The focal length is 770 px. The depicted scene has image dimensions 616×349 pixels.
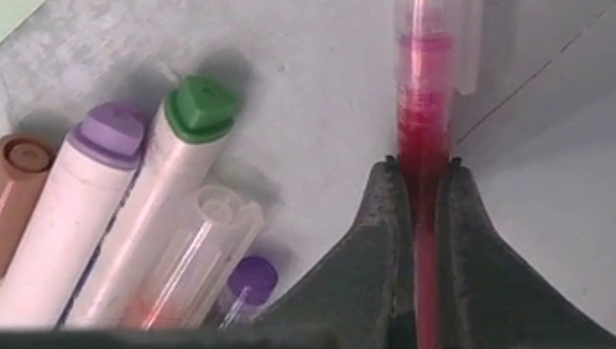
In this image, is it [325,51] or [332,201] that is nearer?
[325,51]

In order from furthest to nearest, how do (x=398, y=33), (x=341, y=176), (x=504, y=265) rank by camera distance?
(x=341, y=176)
(x=398, y=33)
(x=504, y=265)

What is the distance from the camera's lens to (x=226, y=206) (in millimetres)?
159

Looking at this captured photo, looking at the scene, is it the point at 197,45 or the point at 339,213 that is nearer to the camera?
the point at 197,45

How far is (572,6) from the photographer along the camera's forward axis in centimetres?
13.0

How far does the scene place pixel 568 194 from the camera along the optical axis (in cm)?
15.5

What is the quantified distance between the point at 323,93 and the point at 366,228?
44 mm

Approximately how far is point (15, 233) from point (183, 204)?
32mm

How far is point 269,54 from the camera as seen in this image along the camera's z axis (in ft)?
0.46

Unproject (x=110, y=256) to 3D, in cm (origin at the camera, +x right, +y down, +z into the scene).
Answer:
(-3.7, 1.5, 16.0)

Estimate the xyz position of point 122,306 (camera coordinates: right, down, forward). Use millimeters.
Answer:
(-37, 27, 172)

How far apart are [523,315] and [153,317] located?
0.11 m

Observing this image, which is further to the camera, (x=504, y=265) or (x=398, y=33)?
(x=398, y=33)

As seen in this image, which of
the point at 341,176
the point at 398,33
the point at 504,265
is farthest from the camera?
the point at 341,176

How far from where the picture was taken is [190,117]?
140mm

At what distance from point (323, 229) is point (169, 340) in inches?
5.13

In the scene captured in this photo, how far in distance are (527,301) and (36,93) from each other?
4.08 inches

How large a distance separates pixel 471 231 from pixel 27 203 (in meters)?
0.09

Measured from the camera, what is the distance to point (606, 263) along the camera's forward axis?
166mm

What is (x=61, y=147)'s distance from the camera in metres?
0.14

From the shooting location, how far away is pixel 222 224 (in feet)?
0.52

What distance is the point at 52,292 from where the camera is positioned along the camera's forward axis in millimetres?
164

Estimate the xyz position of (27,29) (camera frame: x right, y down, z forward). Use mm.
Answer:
(-48, -26, 142)
